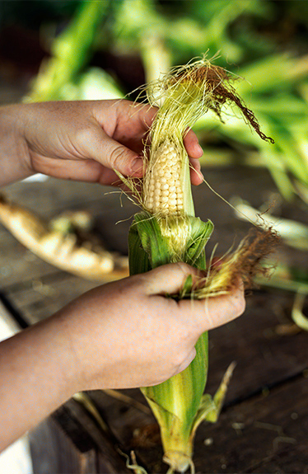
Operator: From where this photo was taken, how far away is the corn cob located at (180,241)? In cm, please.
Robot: about 48.6 centimetres
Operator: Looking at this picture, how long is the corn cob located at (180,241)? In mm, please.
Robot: about 290 millimetres
